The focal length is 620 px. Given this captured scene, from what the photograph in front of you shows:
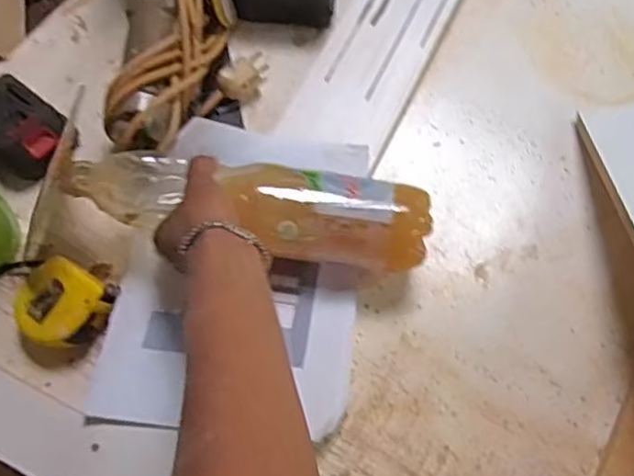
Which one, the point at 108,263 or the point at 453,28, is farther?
the point at 453,28

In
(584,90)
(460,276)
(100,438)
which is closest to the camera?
(100,438)

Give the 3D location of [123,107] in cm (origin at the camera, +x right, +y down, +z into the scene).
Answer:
(-19.4, -13.2, 64.7)

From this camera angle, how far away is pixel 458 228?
0.65 m

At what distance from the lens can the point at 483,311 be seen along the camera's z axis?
24.18 inches

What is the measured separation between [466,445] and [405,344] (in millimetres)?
108

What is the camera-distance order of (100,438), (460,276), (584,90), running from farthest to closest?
(584,90) → (460,276) → (100,438)

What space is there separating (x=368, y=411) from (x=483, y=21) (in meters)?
0.49

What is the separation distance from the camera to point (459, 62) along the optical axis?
0.73 meters

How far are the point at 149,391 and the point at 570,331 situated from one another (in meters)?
0.41

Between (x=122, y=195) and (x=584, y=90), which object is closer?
(x=122, y=195)

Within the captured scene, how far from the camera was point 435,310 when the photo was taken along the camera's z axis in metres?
0.62

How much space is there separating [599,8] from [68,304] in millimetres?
707

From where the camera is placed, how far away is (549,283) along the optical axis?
0.62 meters

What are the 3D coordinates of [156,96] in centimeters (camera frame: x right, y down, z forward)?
(-16.1, -14.4, 64.6)

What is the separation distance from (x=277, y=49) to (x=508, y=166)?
309 millimetres

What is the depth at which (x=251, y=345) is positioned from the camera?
395 mm

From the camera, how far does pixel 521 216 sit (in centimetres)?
65.4

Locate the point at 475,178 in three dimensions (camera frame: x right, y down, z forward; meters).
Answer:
(0.178, -0.066, 0.676)

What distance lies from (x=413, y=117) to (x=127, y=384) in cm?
40.7

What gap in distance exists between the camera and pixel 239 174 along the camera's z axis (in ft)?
1.85

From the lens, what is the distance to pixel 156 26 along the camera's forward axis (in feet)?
2.31

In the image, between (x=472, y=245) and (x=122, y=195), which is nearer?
(x=122, y=195)
